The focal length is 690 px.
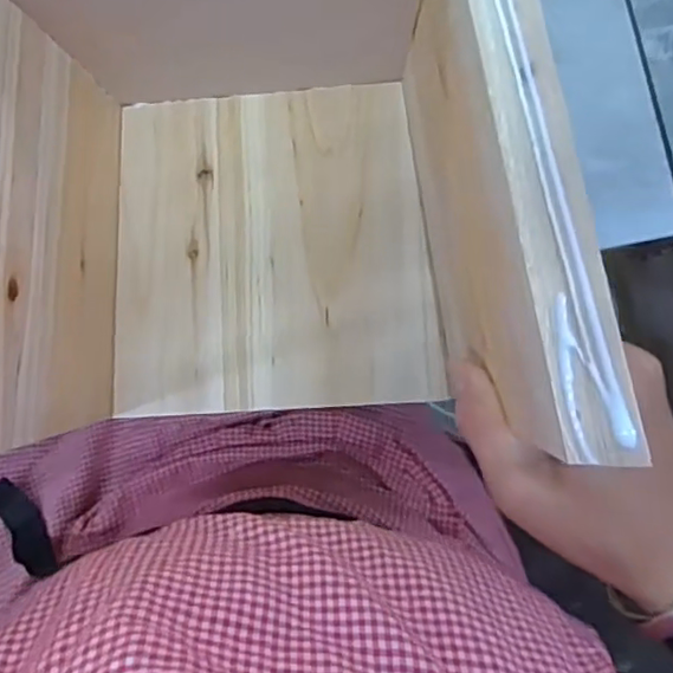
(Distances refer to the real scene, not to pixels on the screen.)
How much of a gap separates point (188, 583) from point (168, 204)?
0.250m

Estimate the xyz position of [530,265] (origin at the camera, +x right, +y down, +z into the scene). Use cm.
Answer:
(6.3, -2.6, 22.9)

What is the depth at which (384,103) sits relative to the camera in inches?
16.45

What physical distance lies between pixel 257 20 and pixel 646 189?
0.269m

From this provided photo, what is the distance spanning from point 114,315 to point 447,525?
27.4 cm

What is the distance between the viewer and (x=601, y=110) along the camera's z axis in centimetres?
43.3

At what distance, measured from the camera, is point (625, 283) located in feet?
2.533

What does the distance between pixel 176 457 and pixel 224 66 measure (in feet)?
0.990

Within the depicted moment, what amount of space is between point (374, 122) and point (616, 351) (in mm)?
257

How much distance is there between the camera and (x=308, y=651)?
0.241m

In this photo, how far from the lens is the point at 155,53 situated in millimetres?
415

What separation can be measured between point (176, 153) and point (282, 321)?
128 millimetres

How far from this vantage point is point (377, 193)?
422mm

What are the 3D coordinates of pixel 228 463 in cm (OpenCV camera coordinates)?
(-8.4, 8.9, 55.4)

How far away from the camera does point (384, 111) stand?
1.372 feet

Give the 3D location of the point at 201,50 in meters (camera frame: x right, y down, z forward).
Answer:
(-0.088, -0.189, 0.418)

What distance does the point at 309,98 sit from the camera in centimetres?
42.1

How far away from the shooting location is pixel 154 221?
42.9 cm
